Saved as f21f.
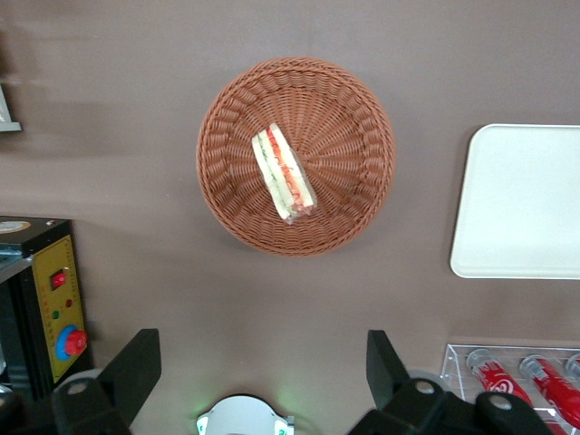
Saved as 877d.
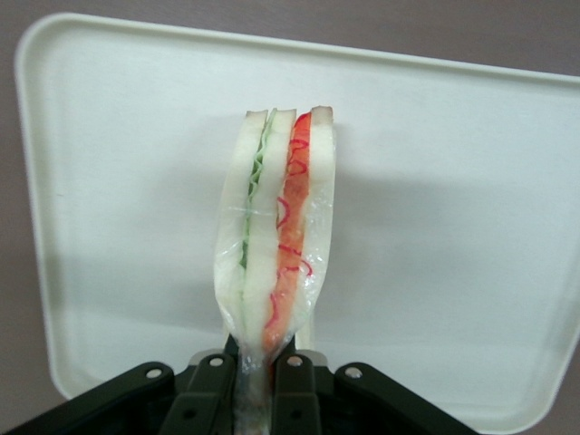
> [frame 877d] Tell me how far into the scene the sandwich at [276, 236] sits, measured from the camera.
137 mm
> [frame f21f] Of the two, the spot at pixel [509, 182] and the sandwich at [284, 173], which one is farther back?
the spot at pixel [509, 182]
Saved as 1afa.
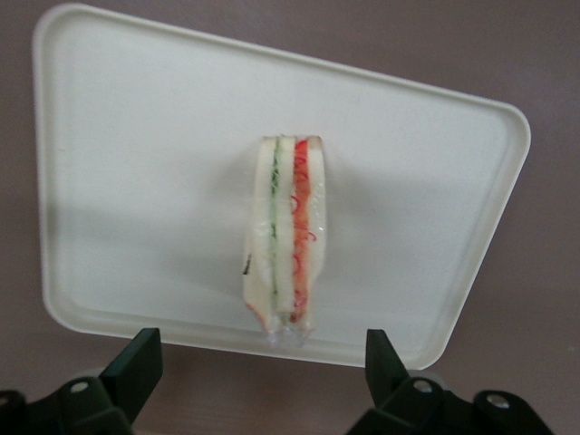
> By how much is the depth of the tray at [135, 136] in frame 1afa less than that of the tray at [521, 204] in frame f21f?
317 mm
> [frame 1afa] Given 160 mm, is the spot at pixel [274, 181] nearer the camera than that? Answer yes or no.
no
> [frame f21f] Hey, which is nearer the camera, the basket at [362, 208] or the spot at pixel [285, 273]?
the basket at [362, 208]
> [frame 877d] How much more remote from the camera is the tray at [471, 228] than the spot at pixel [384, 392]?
136 mm
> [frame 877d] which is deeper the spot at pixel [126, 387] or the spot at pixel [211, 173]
the spot at pixel [211, 173]
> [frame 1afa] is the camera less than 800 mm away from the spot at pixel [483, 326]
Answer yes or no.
yes
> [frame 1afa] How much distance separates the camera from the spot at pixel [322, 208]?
237 mm
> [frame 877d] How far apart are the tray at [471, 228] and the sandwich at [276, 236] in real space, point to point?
161 mm
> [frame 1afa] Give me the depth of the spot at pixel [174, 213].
294 mm
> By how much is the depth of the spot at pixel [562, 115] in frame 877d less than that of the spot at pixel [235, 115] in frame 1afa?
54 mm
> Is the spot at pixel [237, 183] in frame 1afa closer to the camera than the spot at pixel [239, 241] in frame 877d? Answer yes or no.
no
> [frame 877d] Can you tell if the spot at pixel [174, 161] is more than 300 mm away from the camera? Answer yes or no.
no
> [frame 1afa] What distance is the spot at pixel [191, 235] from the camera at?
302 mm
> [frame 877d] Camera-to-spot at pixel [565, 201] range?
233 mm
